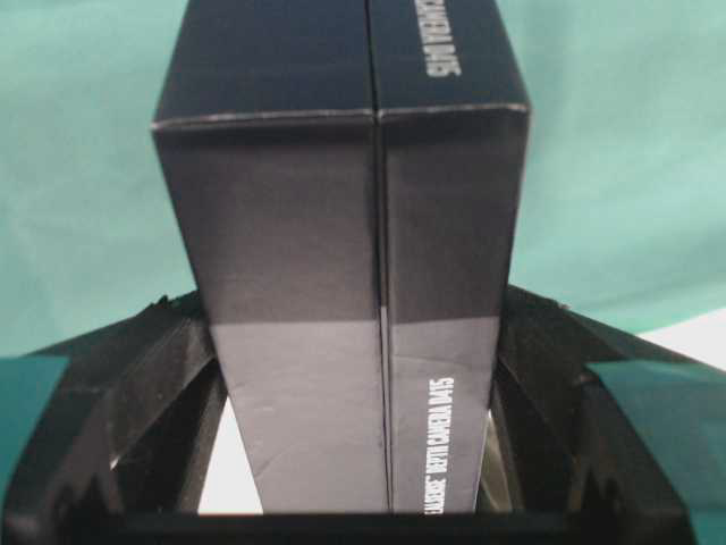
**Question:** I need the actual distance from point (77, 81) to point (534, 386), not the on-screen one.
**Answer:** 27.5 cm.

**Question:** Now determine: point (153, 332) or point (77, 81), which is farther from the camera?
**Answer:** Point (77, 81).

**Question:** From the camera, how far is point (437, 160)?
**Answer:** 10.4 cm.

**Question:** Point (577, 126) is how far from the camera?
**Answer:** 37.2 cm.

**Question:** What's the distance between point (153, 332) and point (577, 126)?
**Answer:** 30.4 cm.

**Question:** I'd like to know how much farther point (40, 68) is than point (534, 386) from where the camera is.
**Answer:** 19.8 cm.

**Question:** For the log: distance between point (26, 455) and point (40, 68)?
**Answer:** 27.2 cm.

